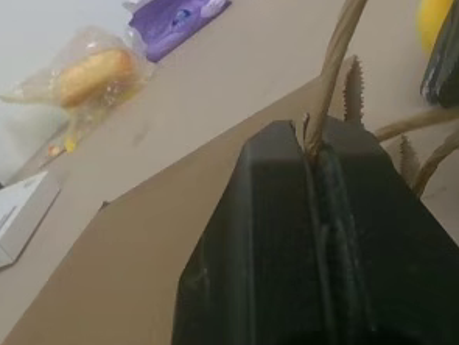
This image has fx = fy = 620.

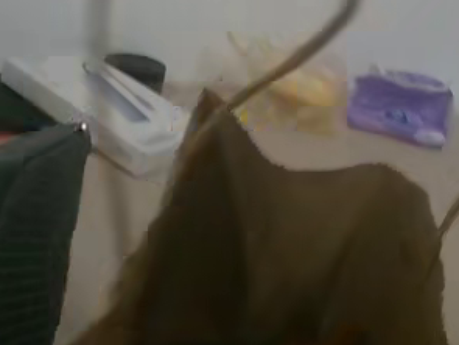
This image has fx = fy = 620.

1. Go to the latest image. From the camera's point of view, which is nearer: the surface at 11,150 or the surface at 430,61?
The surface at 11,150.
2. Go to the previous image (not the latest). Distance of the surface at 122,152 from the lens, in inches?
About 21 inches.
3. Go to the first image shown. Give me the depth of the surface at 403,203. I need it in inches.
About 3 inches.
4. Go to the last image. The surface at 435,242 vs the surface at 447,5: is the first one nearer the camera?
Yes.
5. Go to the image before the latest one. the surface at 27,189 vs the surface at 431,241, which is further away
The surface at 27,189.
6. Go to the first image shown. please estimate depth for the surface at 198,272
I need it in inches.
About 3 inches.
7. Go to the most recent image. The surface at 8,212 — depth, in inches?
About 3 inches.
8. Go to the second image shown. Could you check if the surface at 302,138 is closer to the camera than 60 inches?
Yes.
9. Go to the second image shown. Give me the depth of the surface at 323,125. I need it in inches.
About 25 inches.
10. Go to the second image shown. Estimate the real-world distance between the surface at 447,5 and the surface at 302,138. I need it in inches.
About 14 inches.
